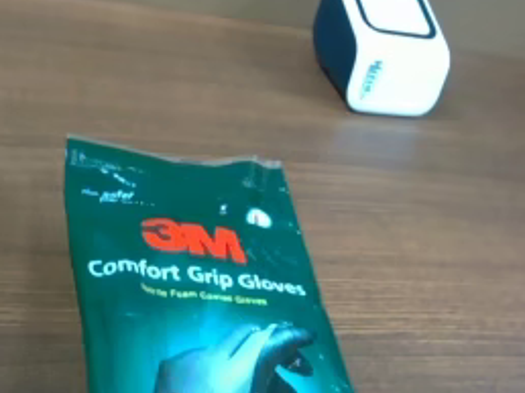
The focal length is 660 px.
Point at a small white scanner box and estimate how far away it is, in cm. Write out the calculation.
Position in the image: (377, 35)
Opposite edges: (314, 37), (442, 37)
Apparent span = 442 - 314 = 128 px
Physical span: about 10.9 cm
Distance from the camera = focal length * physical span / apparent span = 660 * 10.9 / 128 = 56.2 cm
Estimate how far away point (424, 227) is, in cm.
44.4
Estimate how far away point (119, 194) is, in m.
0.36
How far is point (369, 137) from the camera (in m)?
0.52
